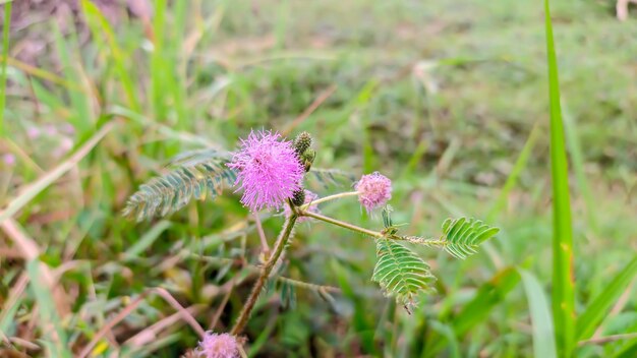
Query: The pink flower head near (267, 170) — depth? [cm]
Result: 21.8
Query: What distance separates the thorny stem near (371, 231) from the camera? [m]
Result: 0.218
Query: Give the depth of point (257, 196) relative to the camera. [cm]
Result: 22.0
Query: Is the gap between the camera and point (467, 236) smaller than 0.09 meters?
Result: No.
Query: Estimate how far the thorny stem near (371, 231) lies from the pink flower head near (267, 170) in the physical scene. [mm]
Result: 30
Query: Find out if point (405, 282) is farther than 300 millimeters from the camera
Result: No.
